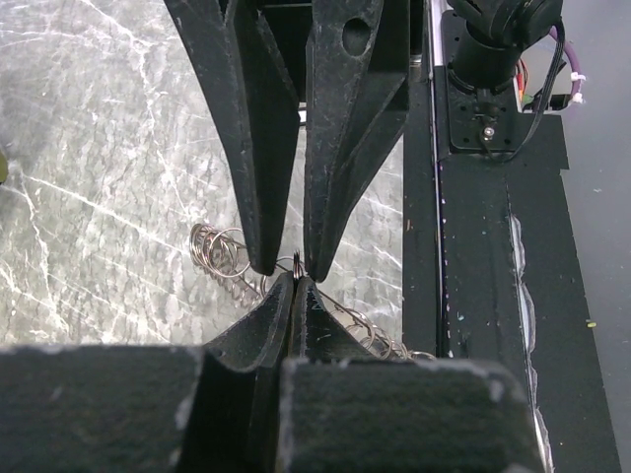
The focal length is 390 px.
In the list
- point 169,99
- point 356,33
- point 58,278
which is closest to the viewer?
point 356,33

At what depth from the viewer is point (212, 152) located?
0.414 meters

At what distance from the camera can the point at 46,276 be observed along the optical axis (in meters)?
0.373

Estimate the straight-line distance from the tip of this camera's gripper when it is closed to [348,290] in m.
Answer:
0.202

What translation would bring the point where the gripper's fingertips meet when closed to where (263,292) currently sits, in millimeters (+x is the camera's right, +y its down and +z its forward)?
(-40, 30, 200)

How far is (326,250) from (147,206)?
32.1 cm

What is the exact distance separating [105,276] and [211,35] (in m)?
0.325

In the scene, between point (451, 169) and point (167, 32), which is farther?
point (167, 32)

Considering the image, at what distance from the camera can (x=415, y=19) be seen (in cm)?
12.5

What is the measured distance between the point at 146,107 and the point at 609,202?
0.494 m

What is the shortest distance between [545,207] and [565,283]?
73 millimetres

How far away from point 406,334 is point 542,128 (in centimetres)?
25.6

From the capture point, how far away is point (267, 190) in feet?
0.444

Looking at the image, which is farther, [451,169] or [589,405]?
[451,169]

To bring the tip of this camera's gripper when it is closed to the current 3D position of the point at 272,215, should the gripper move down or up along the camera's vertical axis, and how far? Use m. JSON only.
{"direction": "up", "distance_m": 0.026}

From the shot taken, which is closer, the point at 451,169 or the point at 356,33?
the point at 356,33

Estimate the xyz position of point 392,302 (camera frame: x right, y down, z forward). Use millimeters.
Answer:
(69, 55, 338)

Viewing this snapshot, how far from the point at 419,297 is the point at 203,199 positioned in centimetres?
23.1

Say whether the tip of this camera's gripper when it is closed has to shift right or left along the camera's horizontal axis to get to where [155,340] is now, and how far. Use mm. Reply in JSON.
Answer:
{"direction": "left", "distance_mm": 135}

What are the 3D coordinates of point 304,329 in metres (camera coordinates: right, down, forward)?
(-0.002, 0.022, 0.092)

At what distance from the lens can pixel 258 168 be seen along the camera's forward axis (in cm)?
12.7

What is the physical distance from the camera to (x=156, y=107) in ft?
1.460

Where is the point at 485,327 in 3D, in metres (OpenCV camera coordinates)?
(0.144, 0.075, 0.322)

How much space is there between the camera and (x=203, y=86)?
116mm

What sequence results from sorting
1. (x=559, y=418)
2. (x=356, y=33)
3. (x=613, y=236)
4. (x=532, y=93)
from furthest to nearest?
(x=532, y=93) → (x=613, y=236) → (x=559, y=418) → (x=356, y=33)

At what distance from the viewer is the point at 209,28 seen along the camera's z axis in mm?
107

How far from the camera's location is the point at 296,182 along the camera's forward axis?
1.272 feet
